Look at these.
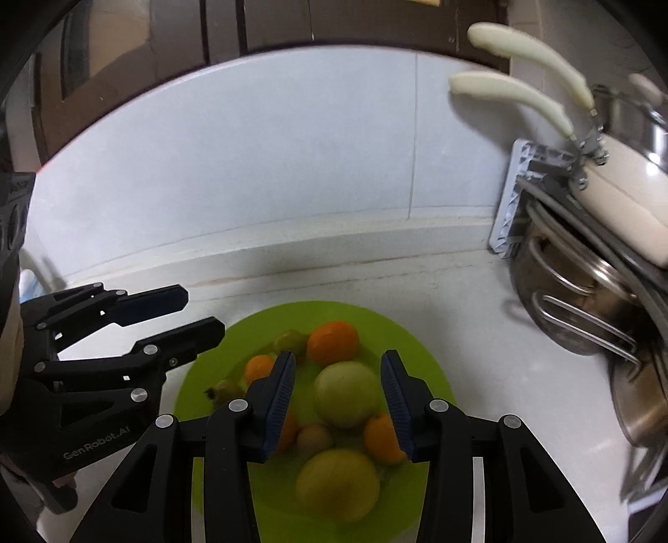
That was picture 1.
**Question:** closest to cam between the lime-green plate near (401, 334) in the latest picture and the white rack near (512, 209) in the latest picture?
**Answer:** The lime-green plate.

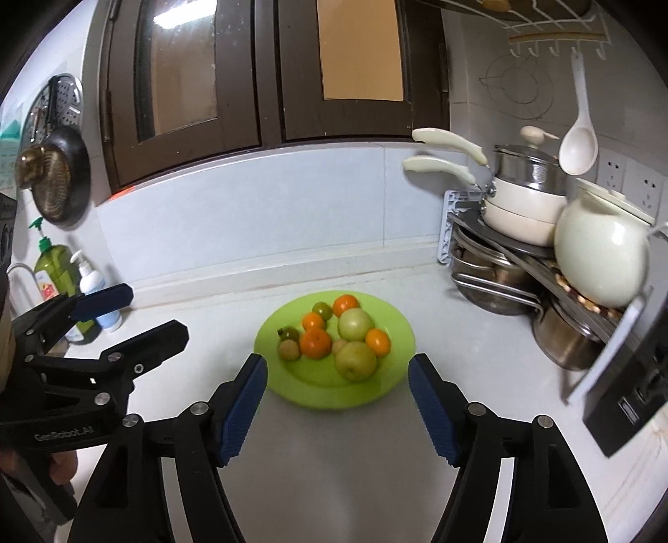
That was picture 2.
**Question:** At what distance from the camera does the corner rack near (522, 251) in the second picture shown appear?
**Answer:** Approx. 29.6 centimetres.

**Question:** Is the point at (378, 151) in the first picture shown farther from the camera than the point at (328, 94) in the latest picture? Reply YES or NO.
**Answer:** NO.

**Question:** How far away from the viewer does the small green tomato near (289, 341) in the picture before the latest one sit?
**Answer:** Approx. 20.5 centimetres.

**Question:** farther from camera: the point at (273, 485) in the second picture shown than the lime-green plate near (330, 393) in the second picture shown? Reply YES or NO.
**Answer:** NO.

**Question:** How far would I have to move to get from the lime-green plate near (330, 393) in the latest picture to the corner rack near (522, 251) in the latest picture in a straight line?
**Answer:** Approx. 32.3 centimetres.

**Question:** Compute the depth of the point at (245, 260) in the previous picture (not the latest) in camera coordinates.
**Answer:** Approx. 28.6 centimetres.

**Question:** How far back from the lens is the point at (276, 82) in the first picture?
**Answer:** Approx. 17.3 centimetres.

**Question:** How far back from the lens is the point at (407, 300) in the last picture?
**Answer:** Approx. 43.4 centimetres.

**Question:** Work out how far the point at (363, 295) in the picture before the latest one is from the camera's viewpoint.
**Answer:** Approx. 27.3 centimetres.

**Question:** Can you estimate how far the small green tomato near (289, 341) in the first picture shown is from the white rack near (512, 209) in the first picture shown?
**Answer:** Approx. 29.2 centimetres.

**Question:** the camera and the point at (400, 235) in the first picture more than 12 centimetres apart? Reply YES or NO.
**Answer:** YES.

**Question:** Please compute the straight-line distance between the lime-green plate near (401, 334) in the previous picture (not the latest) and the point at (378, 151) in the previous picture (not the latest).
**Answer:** Approx. 18.1 centimetres.

